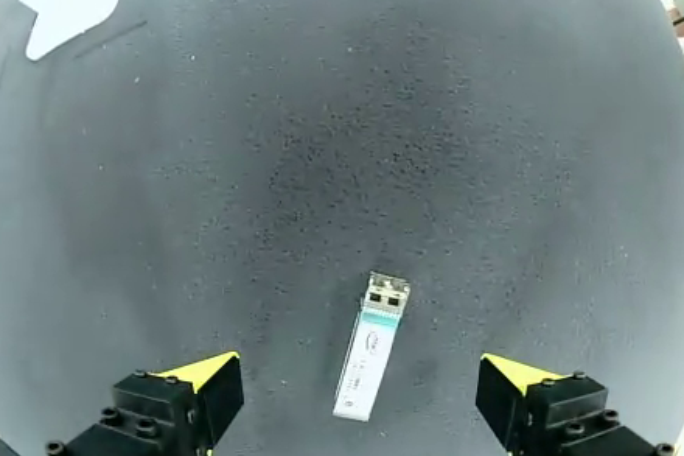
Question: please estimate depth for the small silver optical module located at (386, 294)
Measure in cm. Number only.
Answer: 10.2

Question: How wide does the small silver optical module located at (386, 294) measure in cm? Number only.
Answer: 1.4

